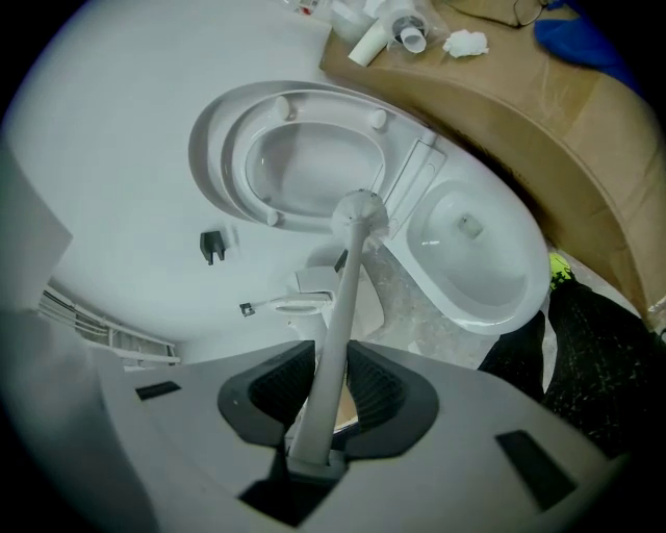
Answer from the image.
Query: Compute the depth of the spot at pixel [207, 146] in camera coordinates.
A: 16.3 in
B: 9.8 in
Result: B
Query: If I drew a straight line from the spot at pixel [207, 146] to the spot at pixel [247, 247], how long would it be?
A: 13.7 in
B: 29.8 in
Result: B
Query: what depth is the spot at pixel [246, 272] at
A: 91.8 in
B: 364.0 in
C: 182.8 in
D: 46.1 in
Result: D
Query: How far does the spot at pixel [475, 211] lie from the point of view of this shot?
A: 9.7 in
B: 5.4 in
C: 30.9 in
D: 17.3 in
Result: D
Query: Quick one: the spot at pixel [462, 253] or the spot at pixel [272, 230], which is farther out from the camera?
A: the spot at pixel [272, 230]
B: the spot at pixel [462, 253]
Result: A
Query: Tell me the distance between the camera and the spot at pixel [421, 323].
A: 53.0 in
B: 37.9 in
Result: B
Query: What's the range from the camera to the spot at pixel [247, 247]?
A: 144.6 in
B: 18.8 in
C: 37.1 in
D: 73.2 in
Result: C
